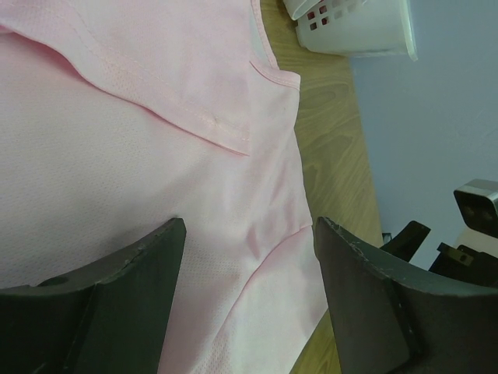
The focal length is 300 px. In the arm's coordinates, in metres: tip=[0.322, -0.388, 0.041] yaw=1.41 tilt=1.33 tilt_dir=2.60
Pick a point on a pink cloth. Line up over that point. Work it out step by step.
Pink cloth: at (149, 111)
Going straight down, the gripper lands at: (210, 229)
Offset right in the picture ≈ -0.042 m
Offset up in the picture ≈ 0.052 m
Picture right, in the arm's axes = (cos(yaw), sin(yaw)) = (cos(1.41), sin(1.41)) = (0.160, 0.987)
Picture up, in the arm's axes = (-sin(yaw), cos(yaw)) = (-0.987, 0.160)
Move = offset right × picture right + offset up × picture up = -0.042 × (0.160, 0.987) + 0.052 × (-0.987, 0.160) = (-0.058, -0.033) m
Target = tip + move = (0.322, -0.388) + (-0.058, -0.033) = (0.264, -0.421) m
Distance to move = √((-0.058)² + (-0.033)²) = 0.067 m
Lined up already (within 0.02 m)? 0.067 ≥ 0.02, so no
